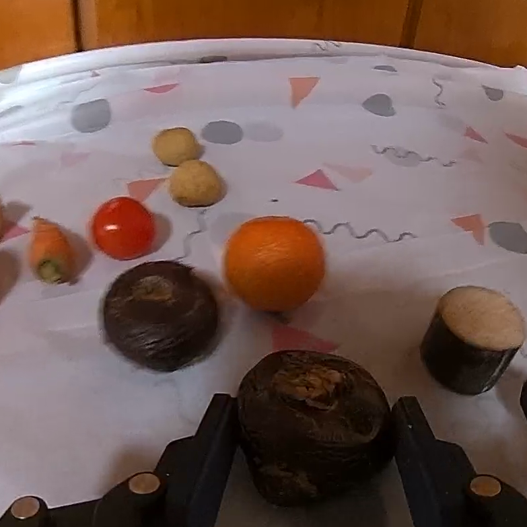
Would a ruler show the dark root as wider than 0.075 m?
Nope.
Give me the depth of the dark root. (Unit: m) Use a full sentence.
The dark root lies at roughly 0.099 m from the camera.
